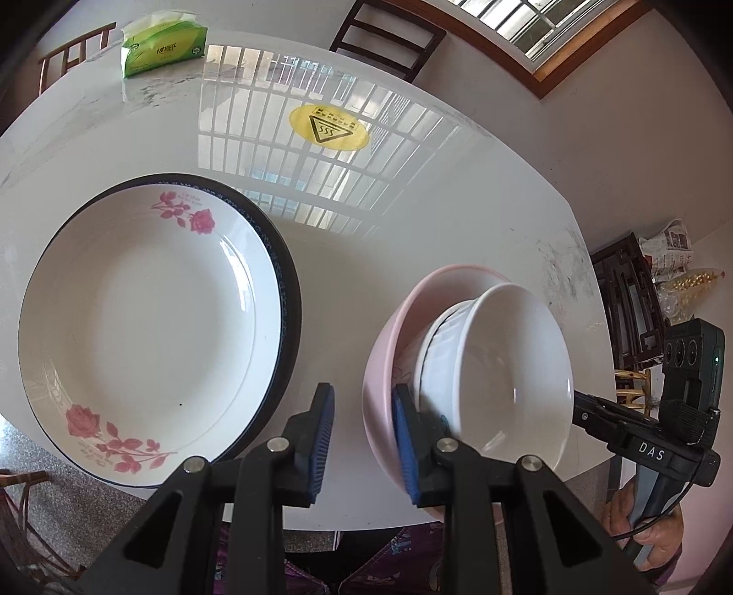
The real-world distance between the point at column 353, row 185 and the rose plate at column 151, row 315 is approximately 21 centimetres.
The table at column 412, row 238 and the point at column 288, row 158 are 14 centimetres apart.
Going straight from the pink bowl at column 393, row 347 to the white bowl at column 509, row 366 covers 10 centimetres.
